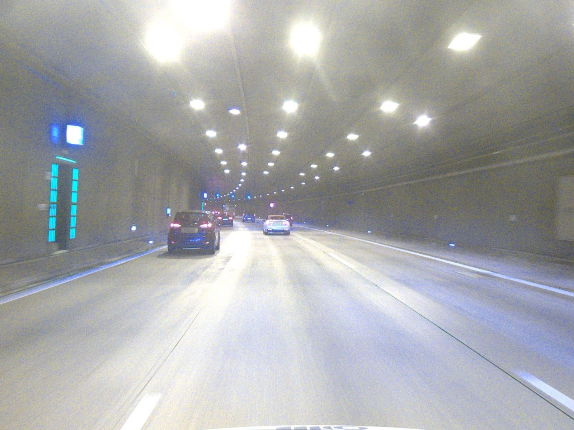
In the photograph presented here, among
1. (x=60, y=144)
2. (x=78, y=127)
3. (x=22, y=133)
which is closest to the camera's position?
(x=22, y=133)

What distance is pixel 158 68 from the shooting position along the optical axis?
47.4 feet

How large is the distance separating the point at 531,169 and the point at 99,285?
16767mm

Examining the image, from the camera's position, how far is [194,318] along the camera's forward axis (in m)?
8.52

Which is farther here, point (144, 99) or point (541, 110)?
point (144, 99)

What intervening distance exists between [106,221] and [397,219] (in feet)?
81.9

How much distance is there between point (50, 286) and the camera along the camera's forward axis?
11987 millimetres

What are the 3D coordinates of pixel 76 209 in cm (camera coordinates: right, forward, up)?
(-674, 1857, 16)

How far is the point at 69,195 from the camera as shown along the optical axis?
709 inches

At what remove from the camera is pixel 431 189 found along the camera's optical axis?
114 feet

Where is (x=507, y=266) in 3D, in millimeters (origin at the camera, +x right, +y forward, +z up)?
(6832, 17896, -1506)

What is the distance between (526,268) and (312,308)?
1019 centimetres

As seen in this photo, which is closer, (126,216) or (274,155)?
(126,216)

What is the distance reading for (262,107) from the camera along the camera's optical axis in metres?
20.6

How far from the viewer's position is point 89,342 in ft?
22.5

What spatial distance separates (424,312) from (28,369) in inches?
228

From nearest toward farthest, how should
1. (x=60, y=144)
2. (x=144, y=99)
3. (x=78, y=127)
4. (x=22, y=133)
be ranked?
(x=22, y=133) → (x=60, y=144) → (x=78, y=127) → (x=144, y=99)

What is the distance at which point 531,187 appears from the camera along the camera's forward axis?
21.8 metres

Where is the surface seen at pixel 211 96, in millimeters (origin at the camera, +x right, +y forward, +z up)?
(-2505, 19149, 3732)

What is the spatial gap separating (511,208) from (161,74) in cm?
1527

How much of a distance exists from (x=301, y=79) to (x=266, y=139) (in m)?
13.4

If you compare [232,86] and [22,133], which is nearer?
[22,133]

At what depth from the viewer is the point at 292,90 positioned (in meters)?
17.6
